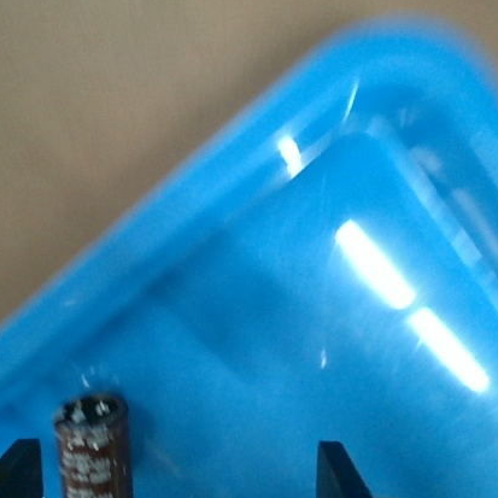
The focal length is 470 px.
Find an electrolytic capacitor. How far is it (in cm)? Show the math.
Pixel: (93, 458)
Opposite edges: (58, 462), (130, 456)
Apparent size = √((130 - 58)² + (462 - 456)²) = 72 px
Physical size ≈ 2.8 cm
Depth = focal length · physical size / apparent size = 470 · 2.8 / 72 = 18.3 cm
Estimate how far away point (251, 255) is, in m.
0.18
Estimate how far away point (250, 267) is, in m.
0.18
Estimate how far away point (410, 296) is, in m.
0.18
